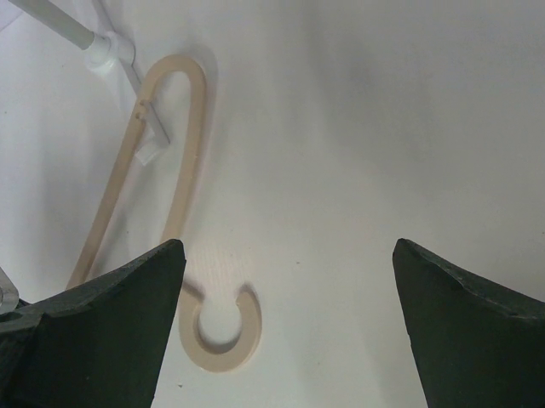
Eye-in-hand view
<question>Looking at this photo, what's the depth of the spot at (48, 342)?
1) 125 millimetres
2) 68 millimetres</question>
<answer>2)</answer>
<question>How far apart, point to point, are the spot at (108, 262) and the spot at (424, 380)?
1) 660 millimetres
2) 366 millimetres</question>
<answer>2)</answer>
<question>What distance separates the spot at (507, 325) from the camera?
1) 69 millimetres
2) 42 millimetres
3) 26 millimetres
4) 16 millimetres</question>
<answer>1)</answer>
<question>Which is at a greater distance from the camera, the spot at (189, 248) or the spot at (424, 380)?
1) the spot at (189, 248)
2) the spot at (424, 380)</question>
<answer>1)</answer>
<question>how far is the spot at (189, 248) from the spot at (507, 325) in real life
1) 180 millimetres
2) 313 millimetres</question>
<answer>2)</answer>
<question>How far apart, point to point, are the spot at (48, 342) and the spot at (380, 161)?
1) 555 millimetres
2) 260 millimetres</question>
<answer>2)</answer>
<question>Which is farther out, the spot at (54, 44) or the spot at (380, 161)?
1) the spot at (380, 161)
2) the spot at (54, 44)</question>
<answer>2)</answer>
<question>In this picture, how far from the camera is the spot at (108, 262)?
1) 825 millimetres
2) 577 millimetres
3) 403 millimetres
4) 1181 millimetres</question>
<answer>3)</answer>
